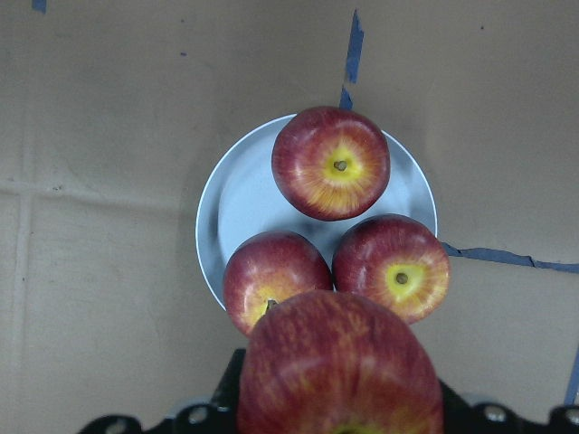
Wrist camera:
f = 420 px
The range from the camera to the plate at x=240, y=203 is 327 millimeters.
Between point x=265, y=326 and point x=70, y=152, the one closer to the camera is point x=265, y=326.
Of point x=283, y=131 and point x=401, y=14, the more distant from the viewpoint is point x=401, y=14.
